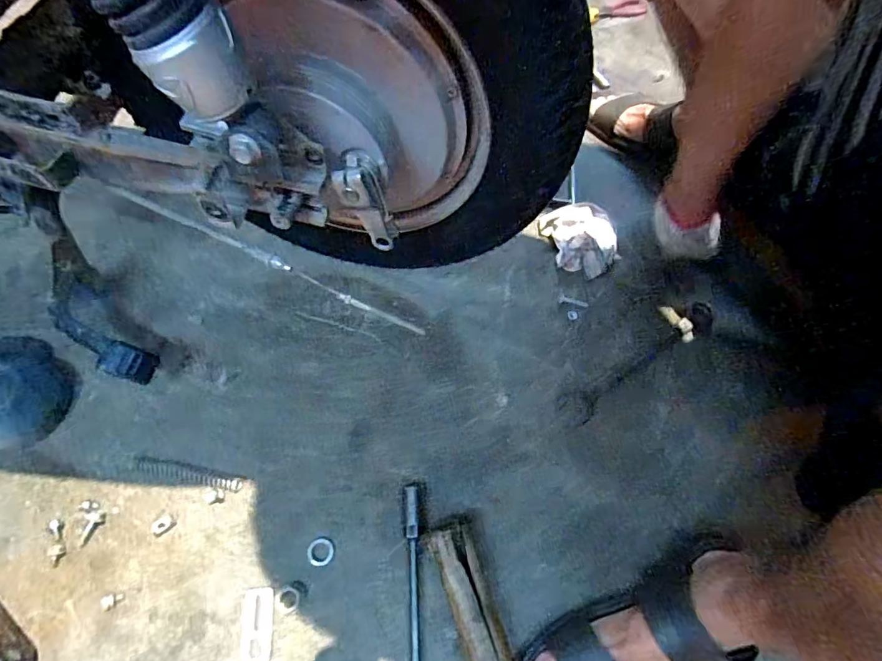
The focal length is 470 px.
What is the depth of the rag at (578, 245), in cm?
64.3
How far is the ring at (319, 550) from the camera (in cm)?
46.1
